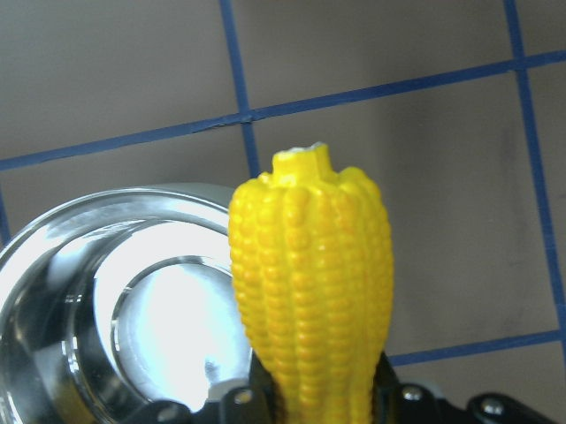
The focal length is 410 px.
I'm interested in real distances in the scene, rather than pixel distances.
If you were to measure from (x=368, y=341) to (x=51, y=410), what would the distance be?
27.6cm

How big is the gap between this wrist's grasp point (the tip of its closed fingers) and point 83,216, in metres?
0.167

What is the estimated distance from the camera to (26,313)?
272mm

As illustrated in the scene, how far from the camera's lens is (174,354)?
13.41 inches

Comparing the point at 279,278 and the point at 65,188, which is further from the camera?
the point at 65,188

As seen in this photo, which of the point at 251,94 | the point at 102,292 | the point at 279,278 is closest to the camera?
the point at 279,278

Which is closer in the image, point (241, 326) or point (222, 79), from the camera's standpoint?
point (241, 326)

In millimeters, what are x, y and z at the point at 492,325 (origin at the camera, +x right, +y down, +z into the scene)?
(183, 99, 361)

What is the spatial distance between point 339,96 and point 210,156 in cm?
12.5

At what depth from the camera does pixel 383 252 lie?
0.118m

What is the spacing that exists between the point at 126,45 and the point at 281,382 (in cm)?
34.5

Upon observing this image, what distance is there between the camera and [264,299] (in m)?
0.114

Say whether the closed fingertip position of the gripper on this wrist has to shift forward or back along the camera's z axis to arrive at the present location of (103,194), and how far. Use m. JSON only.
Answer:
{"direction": "forward", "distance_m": 0.076}

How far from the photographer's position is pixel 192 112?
0.365 meters

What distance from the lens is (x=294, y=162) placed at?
0.382ft

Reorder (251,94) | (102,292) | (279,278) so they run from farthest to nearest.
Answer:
1. (251,94)
2. (102,292)
3. (279,278)

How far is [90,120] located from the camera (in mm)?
370

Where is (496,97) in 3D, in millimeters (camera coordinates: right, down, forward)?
(182, -99, 351)

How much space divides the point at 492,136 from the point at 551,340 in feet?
0.613

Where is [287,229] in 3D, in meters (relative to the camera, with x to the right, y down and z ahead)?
(0.001, 0.004, 0.107)

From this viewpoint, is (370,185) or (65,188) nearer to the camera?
(370,185)

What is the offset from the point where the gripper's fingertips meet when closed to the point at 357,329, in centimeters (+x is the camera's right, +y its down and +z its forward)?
(0.8, -2.5, -4.6)

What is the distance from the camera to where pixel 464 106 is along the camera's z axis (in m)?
0.353

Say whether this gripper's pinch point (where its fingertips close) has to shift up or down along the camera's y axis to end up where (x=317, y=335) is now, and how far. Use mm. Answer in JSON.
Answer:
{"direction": "up", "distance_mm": 25}

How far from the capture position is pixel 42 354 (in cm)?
29.2

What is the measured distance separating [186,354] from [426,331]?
0.687 feet

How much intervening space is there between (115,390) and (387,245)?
11.92 inches
